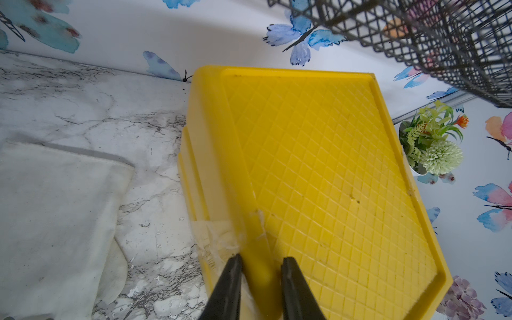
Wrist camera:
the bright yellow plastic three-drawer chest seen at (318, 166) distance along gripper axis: 2.1 inches
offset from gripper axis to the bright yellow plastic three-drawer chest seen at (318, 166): Right by 1.7 inches; up by 1.1 inches
